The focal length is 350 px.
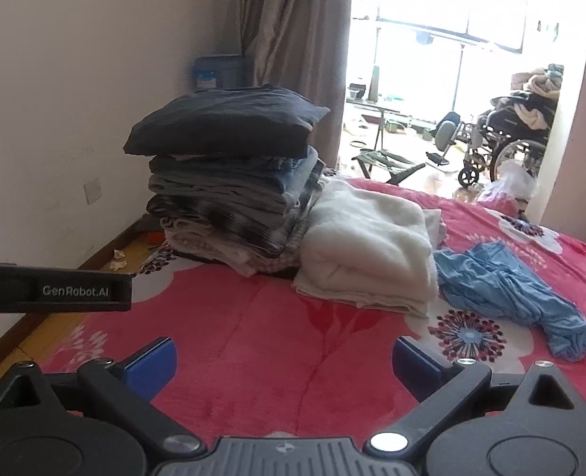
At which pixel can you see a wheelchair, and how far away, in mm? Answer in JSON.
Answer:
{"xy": [512, 139], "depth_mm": 1871}

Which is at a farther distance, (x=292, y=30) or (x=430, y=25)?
(x=430, y=25)

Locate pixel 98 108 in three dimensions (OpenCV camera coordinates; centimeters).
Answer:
(-85.9, -59.1, 134.5)

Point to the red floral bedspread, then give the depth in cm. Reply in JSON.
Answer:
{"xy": [288, 319], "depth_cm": 48.7}

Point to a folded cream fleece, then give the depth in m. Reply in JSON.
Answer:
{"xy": [369, 243], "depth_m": 0.494}

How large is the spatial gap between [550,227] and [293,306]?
1788 millimetres

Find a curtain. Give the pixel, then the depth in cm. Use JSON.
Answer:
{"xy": [293, 25], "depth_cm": 177.1}

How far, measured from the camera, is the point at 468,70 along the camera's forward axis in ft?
8.621

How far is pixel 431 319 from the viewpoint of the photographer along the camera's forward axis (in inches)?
19.99

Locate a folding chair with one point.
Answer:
(389, 163)

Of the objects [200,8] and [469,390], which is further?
[200,8]

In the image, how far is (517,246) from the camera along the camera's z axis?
2.267 feet

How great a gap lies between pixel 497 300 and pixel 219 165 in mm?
567

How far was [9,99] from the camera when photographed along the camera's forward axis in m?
0.902

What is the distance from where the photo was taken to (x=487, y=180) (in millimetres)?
2283

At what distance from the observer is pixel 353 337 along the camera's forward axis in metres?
0.470

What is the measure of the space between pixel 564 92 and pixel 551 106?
18.1 centimetres

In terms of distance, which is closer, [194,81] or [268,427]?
[268,427]

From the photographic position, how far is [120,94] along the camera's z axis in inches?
56.51

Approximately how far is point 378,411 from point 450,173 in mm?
2506

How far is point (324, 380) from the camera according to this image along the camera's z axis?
40.6 cm

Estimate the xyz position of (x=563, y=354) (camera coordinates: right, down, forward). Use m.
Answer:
(0.446, 0.182, 0.435)

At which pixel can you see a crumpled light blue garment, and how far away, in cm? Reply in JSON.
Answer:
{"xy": [512, 291], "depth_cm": 51.9}
